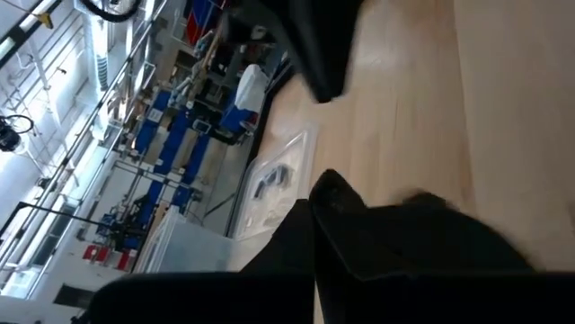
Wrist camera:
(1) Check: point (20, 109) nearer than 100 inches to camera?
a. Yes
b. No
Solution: b
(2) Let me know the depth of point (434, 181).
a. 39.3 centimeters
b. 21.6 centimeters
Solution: b
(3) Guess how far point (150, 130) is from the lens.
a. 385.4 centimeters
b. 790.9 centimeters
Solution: a
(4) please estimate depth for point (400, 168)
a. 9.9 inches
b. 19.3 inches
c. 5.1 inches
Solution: a
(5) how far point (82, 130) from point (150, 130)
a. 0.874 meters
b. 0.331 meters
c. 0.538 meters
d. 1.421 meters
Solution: d
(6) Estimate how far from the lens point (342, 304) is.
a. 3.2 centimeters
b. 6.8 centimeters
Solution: b
